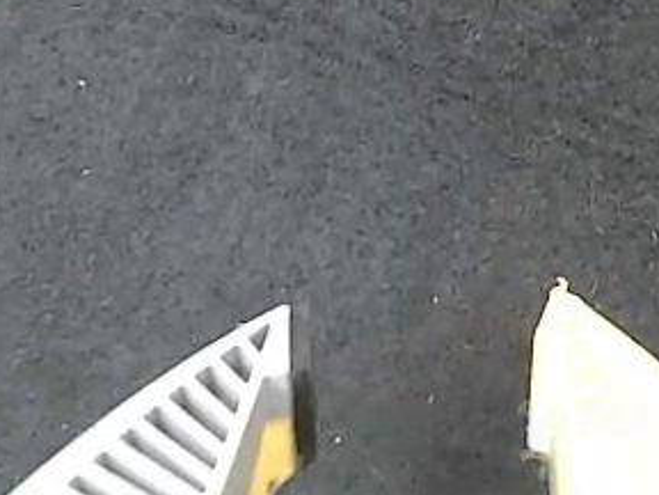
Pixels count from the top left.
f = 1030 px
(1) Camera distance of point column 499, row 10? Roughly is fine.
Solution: Around 21 centimetres
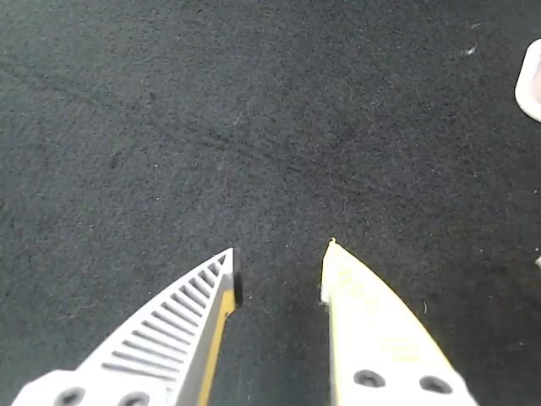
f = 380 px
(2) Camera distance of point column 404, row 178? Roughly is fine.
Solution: Around 20 centimetres
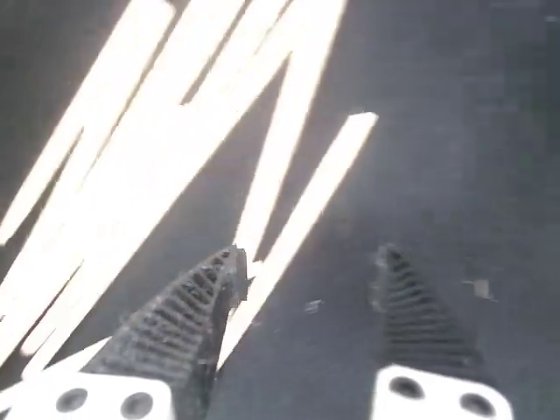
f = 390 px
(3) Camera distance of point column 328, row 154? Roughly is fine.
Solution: Around 14 centimetres
